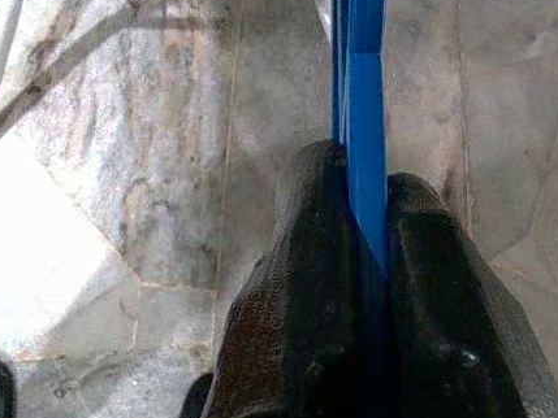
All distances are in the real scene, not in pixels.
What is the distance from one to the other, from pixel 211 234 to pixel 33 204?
0.230m

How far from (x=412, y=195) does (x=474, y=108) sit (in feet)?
2.307

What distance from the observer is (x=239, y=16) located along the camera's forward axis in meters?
0.738

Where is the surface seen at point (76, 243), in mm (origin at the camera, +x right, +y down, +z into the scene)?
(-254, 42, 680)

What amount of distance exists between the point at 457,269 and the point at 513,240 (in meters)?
0.687

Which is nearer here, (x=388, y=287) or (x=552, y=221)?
(x=388, y=287)

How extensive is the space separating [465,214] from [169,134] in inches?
16.09

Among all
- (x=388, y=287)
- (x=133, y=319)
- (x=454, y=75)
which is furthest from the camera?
(x=454, y=75)

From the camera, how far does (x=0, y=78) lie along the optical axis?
0.678 m

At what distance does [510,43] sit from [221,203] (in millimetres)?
477

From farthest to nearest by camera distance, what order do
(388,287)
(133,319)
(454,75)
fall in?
(454,75) > (133,319) > (388,287)

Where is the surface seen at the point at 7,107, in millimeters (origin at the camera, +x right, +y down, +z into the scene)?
(-360, -137, 714)

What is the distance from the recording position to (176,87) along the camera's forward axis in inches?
28.27

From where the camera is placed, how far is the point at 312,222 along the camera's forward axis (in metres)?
0.069

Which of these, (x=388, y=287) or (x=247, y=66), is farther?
(x=247, y=66)

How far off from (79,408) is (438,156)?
21.61 inches

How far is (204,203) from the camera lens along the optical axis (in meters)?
0.689

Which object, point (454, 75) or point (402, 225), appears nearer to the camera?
point (402, 225)

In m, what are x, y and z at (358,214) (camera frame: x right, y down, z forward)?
(0.011, 0.001, 0.072)

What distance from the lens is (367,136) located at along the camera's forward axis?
0.074 metres

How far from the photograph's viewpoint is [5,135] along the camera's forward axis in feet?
2.317

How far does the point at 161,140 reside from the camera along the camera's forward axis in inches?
27.73

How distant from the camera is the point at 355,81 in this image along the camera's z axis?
2.99 inches
